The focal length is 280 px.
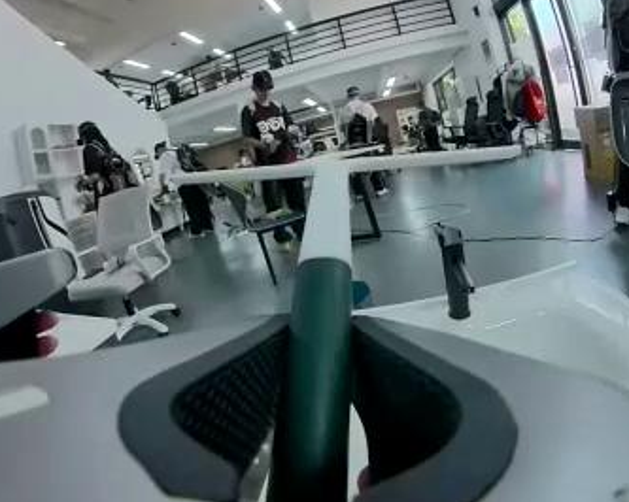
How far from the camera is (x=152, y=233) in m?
1.566

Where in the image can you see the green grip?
[314, 425]

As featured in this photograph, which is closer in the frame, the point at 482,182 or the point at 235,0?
the point at 482,182

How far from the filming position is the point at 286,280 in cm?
198.1

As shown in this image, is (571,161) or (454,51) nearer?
(571,161)

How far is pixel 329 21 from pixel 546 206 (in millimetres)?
5485

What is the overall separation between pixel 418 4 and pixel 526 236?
5596mm

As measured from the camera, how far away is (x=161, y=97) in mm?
6129

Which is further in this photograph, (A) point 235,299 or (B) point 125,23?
(B) point 125,23

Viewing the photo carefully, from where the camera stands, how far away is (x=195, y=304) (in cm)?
193.9

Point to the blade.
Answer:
(363,163)

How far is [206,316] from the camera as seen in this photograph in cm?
176.0

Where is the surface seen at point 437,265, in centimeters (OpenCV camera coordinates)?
(71.4, 10.4, 161.5)

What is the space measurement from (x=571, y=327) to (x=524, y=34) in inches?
192.56

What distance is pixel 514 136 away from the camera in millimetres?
3910

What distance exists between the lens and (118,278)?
1.361 m

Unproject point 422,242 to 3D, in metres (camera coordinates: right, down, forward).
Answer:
(0.761, -0.040, 1.961)

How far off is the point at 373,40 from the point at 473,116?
2.547 m

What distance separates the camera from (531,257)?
1344mm
